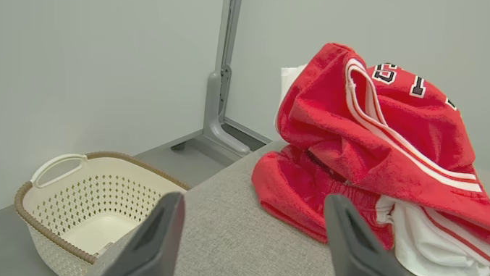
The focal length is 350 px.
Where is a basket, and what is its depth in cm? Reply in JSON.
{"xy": [92, 215], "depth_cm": 73.6}
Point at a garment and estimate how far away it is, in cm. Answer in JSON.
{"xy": [389, 153], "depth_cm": 25.4}
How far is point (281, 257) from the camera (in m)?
0.28
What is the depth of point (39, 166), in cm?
64.8
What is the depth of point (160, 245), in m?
0.08
